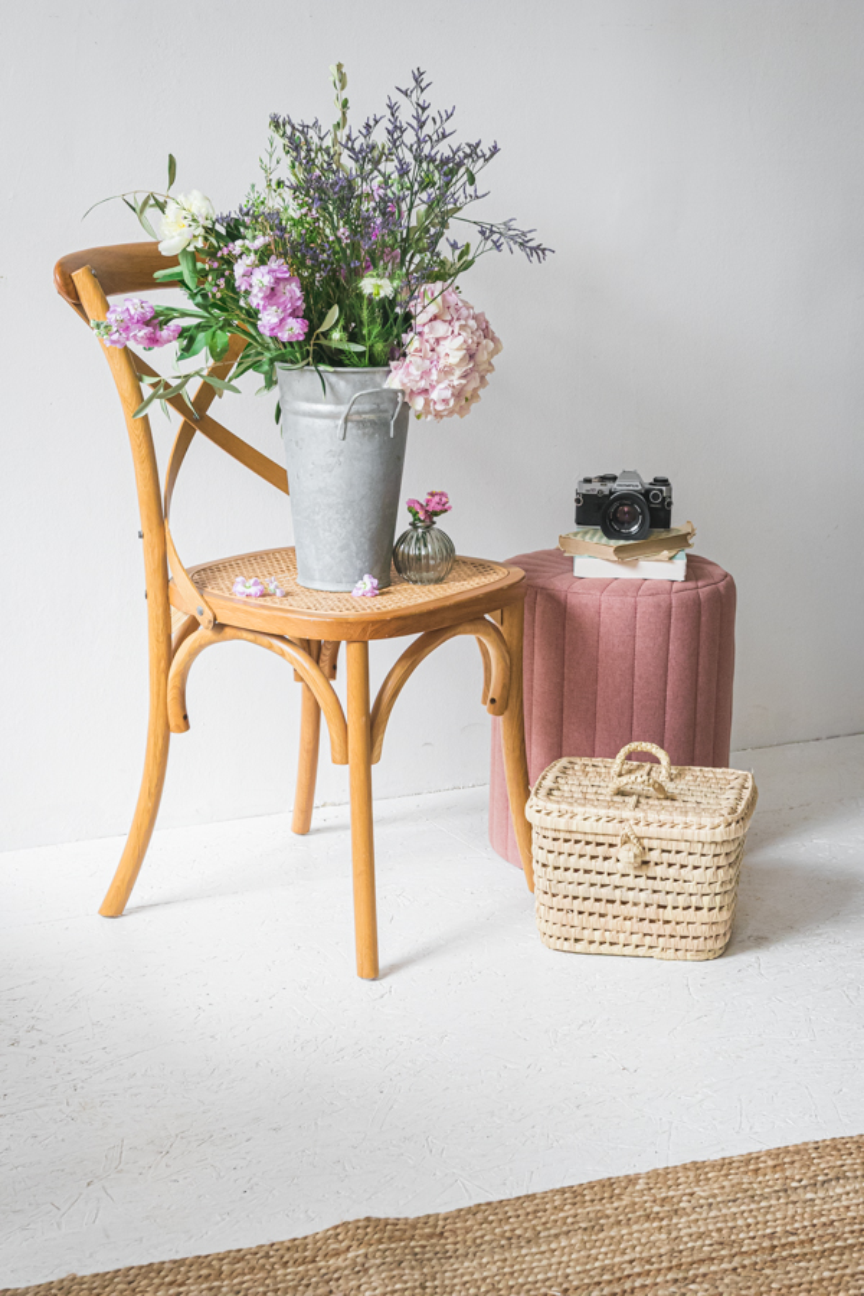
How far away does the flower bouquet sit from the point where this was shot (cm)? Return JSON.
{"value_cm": 222}
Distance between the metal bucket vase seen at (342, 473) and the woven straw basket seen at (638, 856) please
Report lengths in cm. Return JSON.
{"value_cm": 64}
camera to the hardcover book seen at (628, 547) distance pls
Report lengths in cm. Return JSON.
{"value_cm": 258}
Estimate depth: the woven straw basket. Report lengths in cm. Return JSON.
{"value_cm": 234}
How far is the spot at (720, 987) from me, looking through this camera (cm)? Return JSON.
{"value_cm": 234}
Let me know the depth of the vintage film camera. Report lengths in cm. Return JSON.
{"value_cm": 263}
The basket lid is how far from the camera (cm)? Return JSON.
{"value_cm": 240}
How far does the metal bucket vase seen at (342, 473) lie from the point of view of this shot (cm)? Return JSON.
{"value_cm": 231}
